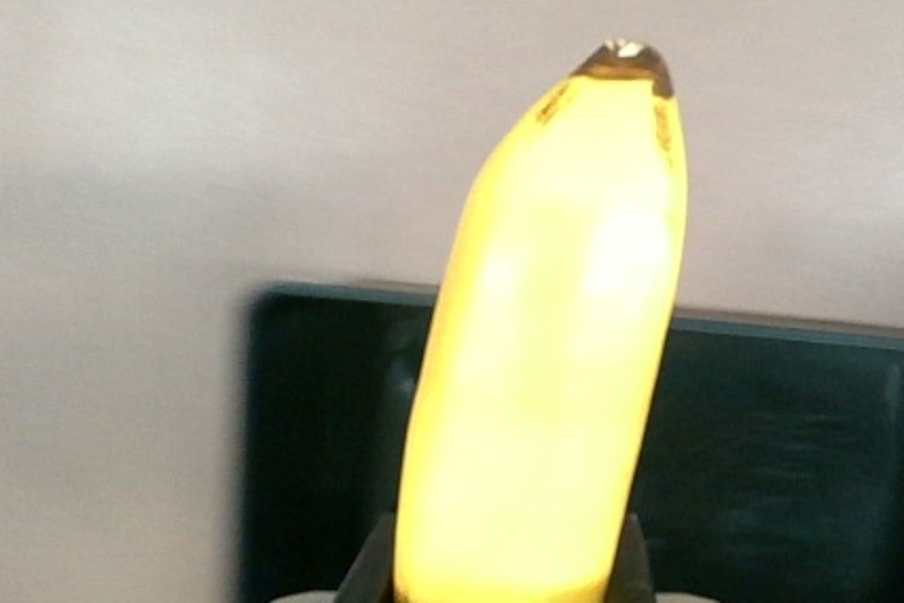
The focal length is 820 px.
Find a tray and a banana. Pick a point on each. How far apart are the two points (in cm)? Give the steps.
Tray: at (890, 481), depth ~ 37.5 cm
Banana: at (547, 396), depth ~ 12.2 cm
Offset in the image plane ~ 17.2 cm
Depth offset = 37.5 - 12.2 = 25.3 cm
Total distance = sqrt(offset in the image plane**2 + depth offset**2) = sqrt(17.2**2 + 25.3**2) = 30.6 cm
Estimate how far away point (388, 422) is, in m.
0.375
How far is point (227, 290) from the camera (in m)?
0.373
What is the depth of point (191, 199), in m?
0.369
